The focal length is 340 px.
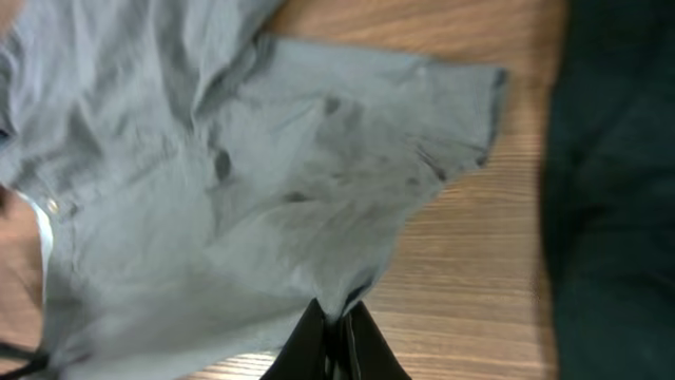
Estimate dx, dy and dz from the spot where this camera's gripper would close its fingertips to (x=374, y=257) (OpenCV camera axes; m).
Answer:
(0.033, 0.020, 0.182)

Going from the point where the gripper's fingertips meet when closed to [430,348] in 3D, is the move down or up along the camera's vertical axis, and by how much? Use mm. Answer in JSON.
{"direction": "down", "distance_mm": 92}

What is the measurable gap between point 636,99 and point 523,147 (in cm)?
6.6

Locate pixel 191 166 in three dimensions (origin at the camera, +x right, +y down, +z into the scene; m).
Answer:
(-0.139, -0.022, 0.333)

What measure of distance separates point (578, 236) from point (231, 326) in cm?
29.3

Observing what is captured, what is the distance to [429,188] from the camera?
10.34 inches

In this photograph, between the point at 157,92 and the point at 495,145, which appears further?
the point at 157,92

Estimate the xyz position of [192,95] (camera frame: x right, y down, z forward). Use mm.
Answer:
(-137, -90, 329)

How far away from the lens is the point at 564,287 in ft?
0.742

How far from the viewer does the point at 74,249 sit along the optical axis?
1.289 ft

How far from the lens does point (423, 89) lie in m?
0.258

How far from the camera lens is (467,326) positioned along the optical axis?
0.261 metres

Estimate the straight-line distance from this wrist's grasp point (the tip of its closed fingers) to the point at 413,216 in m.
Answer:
0.187

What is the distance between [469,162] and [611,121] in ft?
0.284

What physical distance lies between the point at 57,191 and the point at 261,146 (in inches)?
10.84

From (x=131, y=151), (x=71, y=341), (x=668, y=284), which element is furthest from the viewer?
(x=71, y=341)

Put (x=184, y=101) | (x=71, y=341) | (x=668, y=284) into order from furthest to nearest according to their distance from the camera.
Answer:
(x=71, y=341), (x=184, y=101), (x=668, y=284)

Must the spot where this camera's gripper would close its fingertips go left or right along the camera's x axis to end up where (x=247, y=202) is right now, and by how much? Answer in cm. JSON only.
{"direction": "left", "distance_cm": 8.0}

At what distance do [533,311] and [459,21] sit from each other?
0.221m

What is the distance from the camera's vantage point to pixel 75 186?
0.387 metres

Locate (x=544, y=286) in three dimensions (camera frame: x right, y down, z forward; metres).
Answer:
(0.151, 0.070, 0.243)

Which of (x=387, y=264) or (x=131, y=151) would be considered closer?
(x=387, y=264)

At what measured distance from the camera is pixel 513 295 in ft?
0.819

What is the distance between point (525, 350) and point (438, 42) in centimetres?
23.8

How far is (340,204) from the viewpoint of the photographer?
282 millimetres

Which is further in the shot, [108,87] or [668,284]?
[108,87]

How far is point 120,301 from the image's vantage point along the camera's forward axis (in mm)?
373
